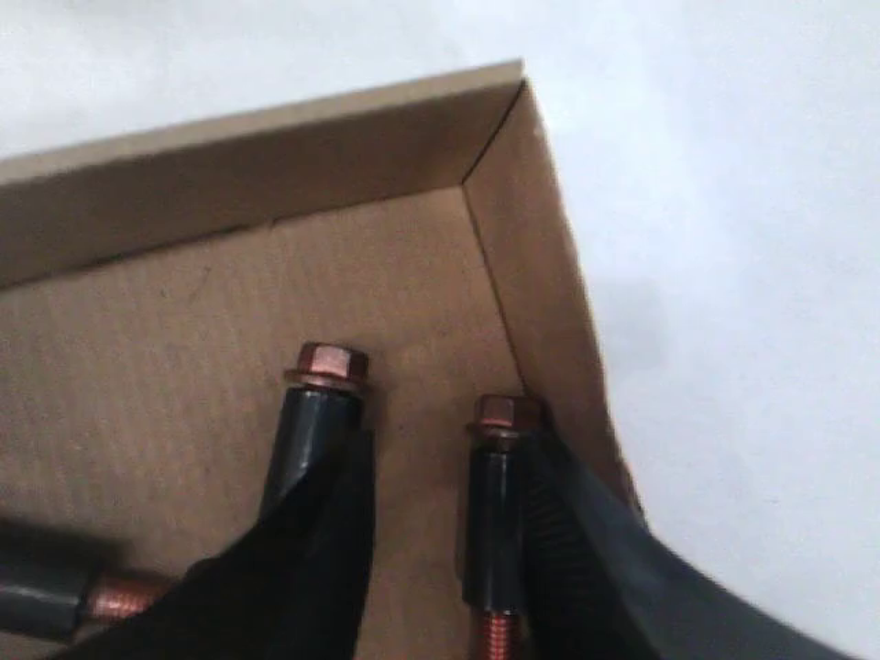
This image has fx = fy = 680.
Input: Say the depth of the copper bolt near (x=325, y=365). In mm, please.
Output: 148 mm
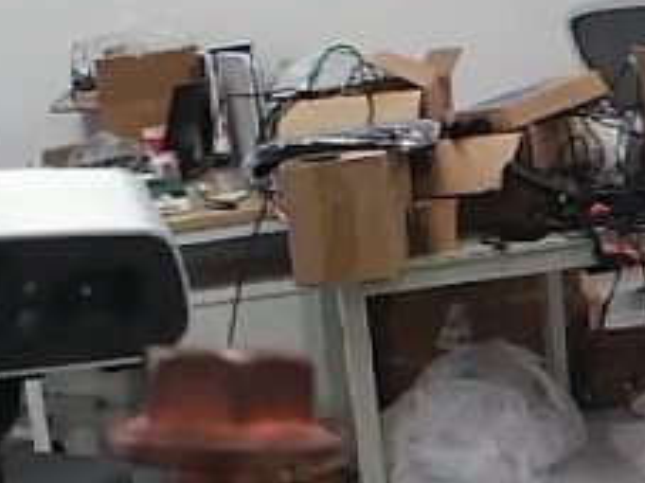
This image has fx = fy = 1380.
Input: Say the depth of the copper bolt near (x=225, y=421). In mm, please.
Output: 106 mm
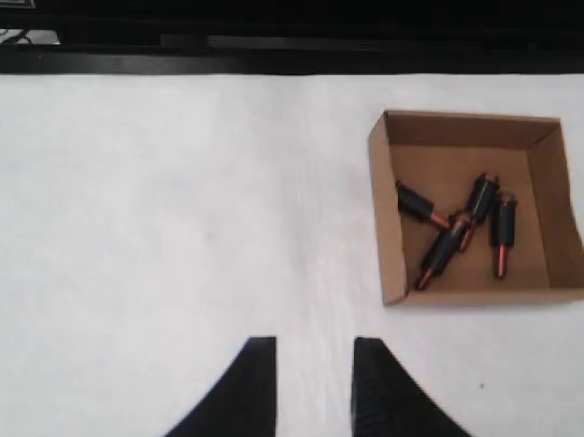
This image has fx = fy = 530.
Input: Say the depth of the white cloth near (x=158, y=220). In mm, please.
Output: 402 mm
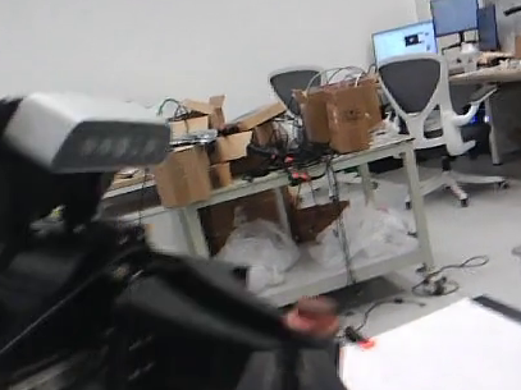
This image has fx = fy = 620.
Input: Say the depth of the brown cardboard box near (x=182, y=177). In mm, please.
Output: 2181 mm
